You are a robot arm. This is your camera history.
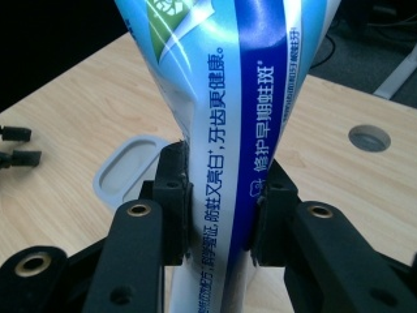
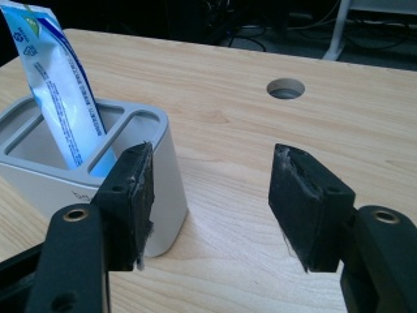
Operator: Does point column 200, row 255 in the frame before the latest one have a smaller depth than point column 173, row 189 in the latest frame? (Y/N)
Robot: Y
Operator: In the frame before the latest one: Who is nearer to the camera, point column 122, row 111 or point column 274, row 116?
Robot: point column 274, row 116
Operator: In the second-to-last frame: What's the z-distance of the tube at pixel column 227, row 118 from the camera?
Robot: 68 mm
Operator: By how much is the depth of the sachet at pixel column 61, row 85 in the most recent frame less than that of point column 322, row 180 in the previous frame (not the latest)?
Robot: 154 mm
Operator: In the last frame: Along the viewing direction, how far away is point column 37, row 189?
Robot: 203 mm
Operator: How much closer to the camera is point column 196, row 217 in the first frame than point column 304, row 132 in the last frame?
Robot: 249 mm
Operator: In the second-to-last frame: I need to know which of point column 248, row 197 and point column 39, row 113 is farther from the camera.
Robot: point column 39, row 113
